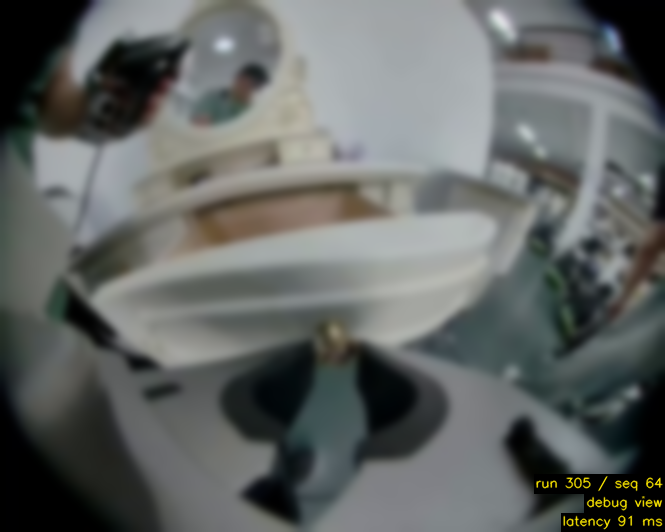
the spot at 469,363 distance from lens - 53 centimeters
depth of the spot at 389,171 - 26 centimeters
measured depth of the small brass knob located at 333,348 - 10 centimeters
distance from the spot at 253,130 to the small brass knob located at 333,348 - 69 centimeters
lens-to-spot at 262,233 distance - 34 centimeters
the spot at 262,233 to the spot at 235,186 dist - 15 centimeters
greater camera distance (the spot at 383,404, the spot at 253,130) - The spot at 253,130
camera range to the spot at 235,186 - 20 centimeters
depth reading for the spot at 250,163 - 45 centimeters
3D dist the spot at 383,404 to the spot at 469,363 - 84 centimeters
